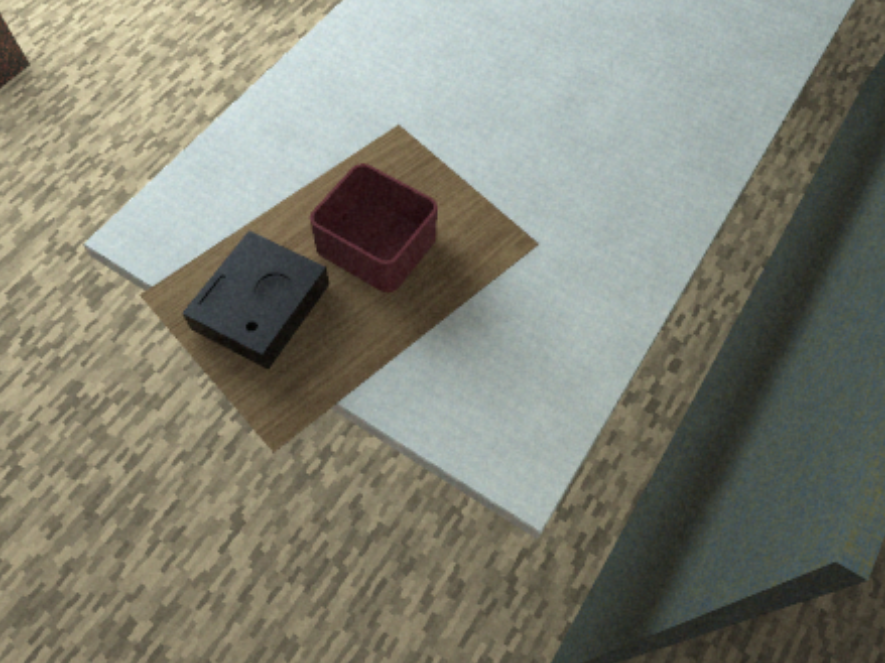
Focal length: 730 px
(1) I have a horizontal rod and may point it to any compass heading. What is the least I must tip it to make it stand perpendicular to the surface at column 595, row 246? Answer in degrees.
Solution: 90
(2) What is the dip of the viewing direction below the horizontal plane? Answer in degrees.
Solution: 61
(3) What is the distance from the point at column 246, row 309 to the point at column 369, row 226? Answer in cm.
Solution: 20.1
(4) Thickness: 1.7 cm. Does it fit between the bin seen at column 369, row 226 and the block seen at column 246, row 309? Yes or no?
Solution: yes
